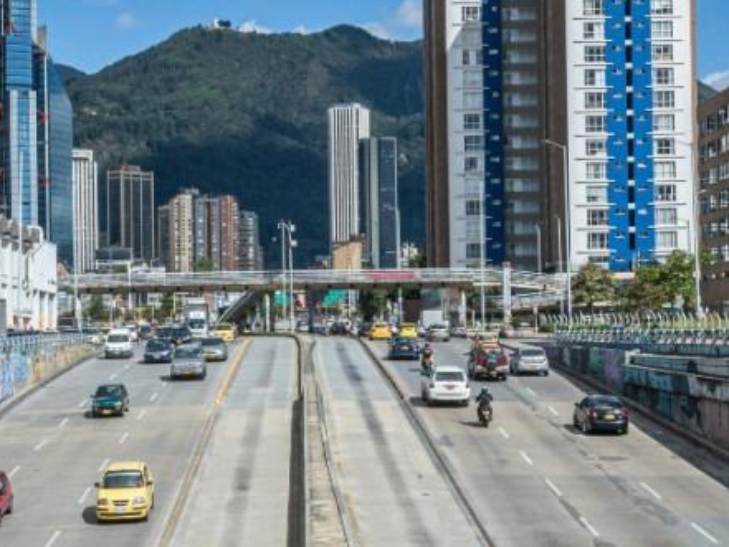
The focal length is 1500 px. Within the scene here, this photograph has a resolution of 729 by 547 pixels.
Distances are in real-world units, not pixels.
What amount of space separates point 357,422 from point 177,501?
17.6m

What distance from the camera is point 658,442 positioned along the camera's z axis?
5688cm

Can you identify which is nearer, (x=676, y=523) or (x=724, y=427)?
(x=676, y=523)

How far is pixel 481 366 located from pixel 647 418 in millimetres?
13344

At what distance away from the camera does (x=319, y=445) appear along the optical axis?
53509 millimetres

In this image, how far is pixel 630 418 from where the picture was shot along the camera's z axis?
63264 mm

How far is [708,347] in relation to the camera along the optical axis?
64.0 meters

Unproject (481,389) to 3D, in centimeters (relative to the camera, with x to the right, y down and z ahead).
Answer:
(530, 524, 6816)

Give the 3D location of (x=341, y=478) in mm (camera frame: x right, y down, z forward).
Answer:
(-757, 6648, 48596)

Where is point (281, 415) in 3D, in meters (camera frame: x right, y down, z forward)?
(-3.51, 6.03, 63.47)

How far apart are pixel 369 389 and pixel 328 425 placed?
1404cm

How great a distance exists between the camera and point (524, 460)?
172ft

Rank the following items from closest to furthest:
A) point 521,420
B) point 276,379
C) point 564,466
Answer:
point 564,466
point 521,420
point 276,379

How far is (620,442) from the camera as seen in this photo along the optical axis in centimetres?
5669

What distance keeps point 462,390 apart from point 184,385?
1594cm

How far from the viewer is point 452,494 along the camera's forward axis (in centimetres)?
4595

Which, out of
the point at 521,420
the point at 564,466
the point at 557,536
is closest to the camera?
the point at 557,536

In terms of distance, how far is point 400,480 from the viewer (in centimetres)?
4858

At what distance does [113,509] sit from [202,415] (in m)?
21.2

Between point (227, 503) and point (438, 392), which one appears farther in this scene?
point (438, 392)

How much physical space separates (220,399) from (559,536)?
1217 inches

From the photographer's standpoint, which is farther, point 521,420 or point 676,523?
point 521,420

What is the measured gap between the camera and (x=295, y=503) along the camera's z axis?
148 feet
